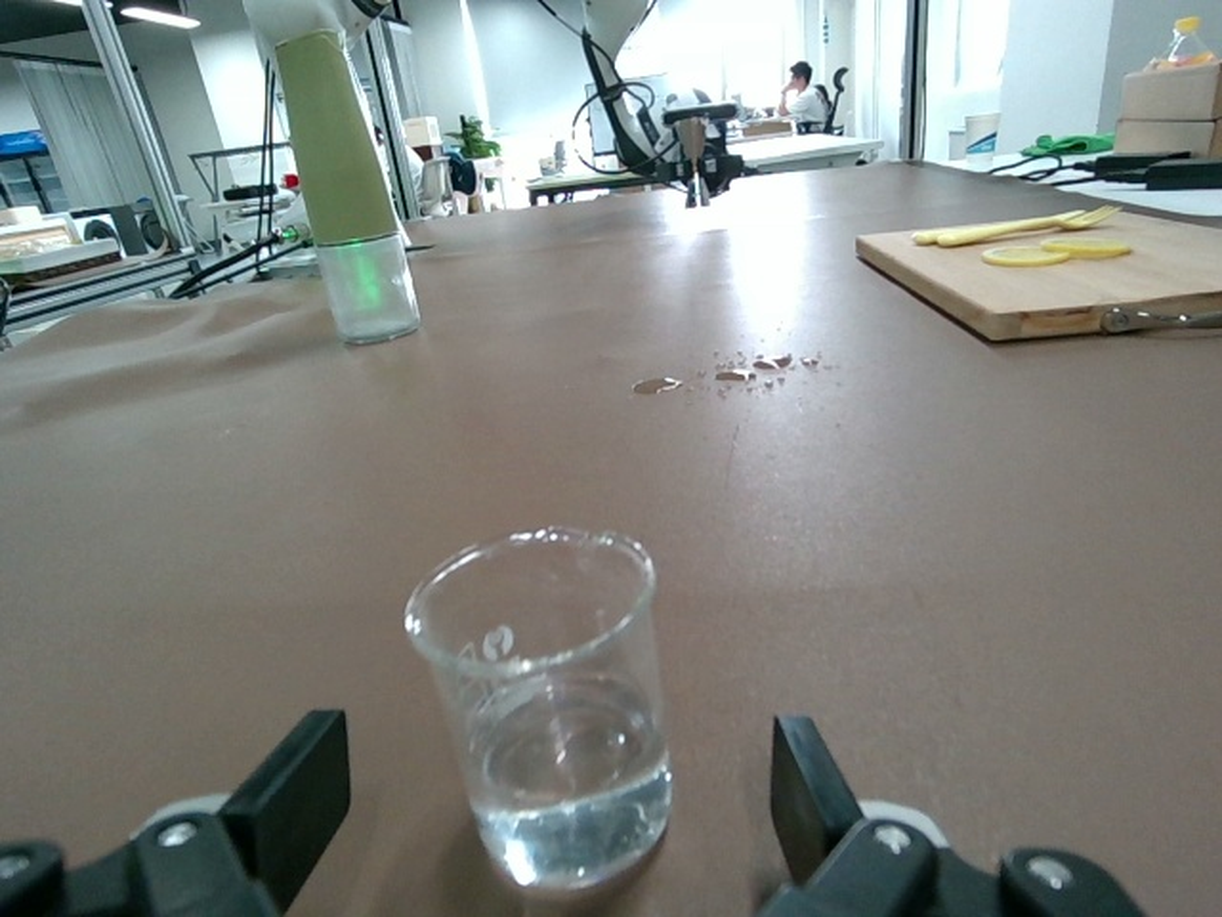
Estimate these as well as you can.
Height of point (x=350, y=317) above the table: 21 mm
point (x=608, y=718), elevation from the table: 21 mm
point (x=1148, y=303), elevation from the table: 16 mm
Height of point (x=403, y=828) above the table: 0 mm
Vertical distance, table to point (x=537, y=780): 22 mm
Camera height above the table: 138 mm
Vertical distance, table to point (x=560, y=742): 24 mm
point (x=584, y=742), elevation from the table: 22 mm
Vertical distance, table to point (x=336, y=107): 181 mm
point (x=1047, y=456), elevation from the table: 0 mm
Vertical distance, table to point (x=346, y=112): 177 mm
